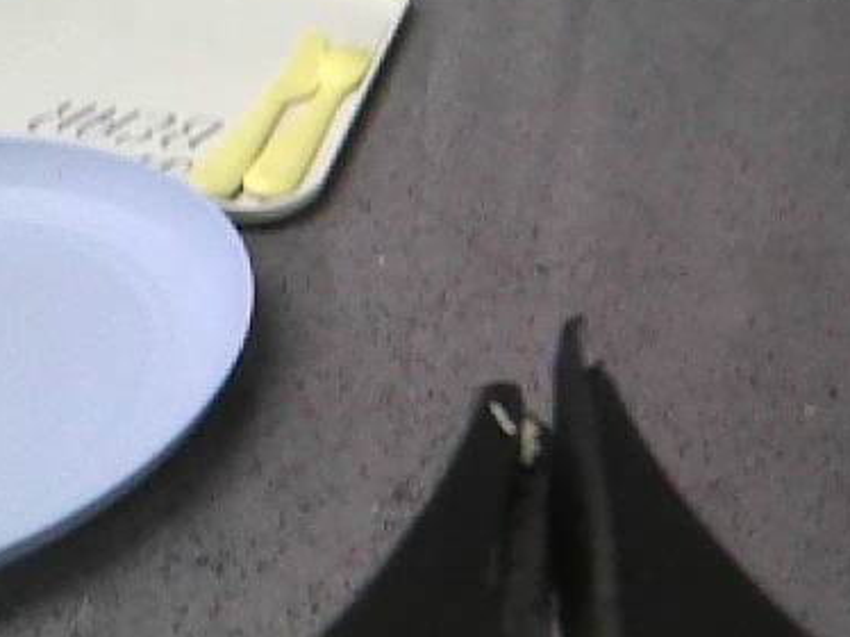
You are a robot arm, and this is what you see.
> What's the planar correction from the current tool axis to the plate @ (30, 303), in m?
0.190 metres left, 0.128 metres down
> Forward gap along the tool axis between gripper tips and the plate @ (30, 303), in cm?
27.6 centimetres
